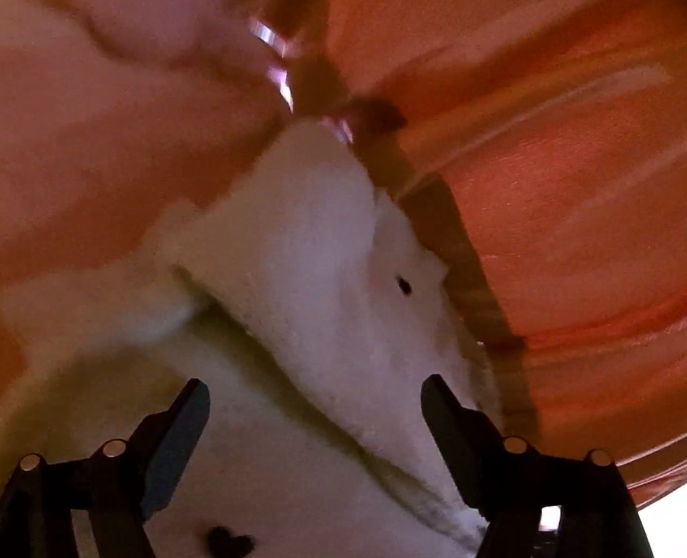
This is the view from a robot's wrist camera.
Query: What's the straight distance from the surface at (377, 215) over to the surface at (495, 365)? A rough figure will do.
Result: Around 0.27 m.
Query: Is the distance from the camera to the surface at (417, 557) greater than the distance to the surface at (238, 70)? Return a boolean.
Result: False
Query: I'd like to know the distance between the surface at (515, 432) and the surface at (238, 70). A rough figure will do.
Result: Around 0.59 m.
